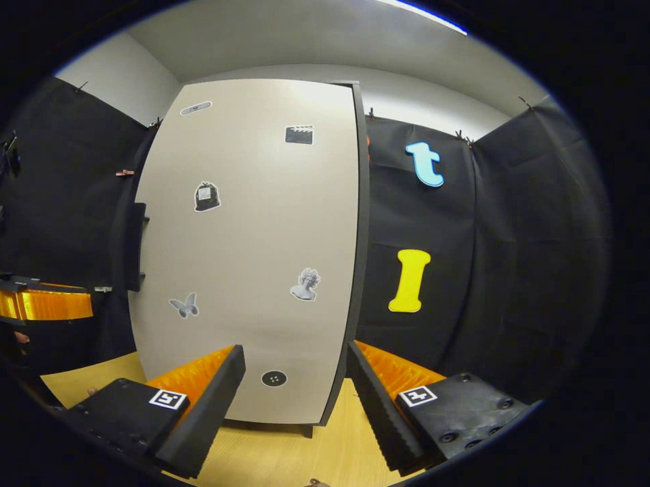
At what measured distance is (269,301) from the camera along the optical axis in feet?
0.918

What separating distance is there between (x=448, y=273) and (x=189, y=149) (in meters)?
1.042

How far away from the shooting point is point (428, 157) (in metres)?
0.929

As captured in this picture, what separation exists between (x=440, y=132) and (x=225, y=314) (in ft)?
4.501

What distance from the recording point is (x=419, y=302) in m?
0.855

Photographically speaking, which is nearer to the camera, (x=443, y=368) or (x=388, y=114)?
(x=443, y=368)

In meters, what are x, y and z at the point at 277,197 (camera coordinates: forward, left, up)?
(0.294, 0.065, 0.074)

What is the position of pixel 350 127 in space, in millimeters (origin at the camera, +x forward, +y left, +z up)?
(320, -51, 222)

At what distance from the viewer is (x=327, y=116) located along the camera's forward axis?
1.044 ft

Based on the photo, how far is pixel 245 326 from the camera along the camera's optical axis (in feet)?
0.895

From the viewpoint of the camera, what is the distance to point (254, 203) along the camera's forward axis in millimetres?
290

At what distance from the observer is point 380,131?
3.093 ft

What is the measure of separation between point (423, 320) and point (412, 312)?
0.083 metres

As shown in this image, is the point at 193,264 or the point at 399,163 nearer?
the point at 193,264

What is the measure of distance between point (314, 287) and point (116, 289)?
103.2 cm

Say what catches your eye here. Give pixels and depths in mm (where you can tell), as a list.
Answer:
- table (276, 460)
- cabinet door (256, 257): 284 mm

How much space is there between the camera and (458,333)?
0.819 metres
